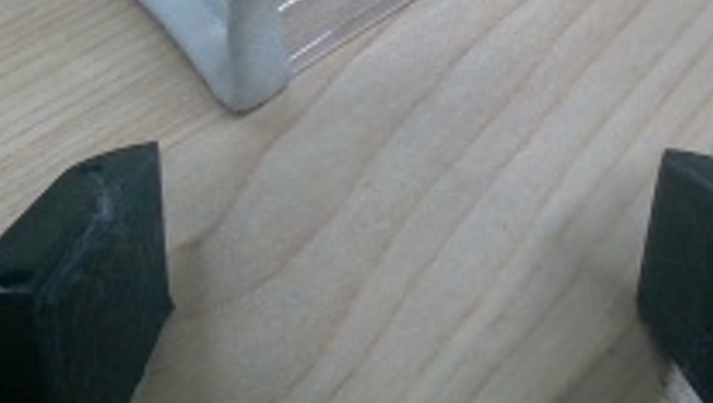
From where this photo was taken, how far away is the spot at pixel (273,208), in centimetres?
11
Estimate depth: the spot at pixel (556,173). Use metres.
0.11
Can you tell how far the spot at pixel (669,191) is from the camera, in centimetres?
9
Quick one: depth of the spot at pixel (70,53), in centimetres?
12
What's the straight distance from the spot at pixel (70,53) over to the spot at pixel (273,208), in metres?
0.04
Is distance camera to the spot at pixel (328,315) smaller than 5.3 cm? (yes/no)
No.
